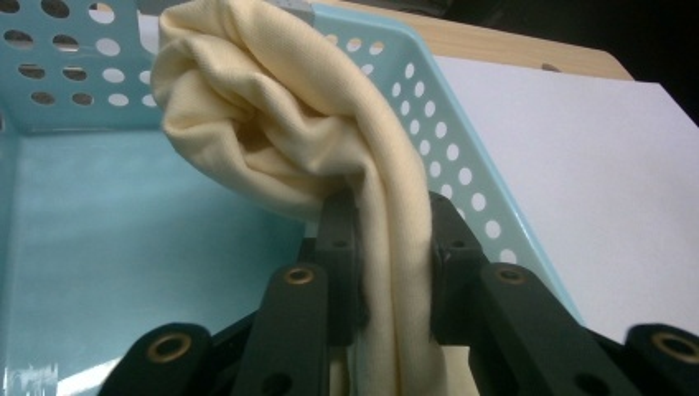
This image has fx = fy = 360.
From this vantage point, how far off is pixel x=193, y=312?
16.8 cm, roughly.
Please identify which of pixel x=101, y=182 and pixel x=637, y=203 is nearest the camera.
Pixel x=101, y=182 is nearer.
Pixel x=383, y=289 further away than pixel x=253, y=240? Return a boolean.
False
which is deeper pixel x=244, y=23 or pixel x=50, y=307
Pixel x=50, y=307 is further away.
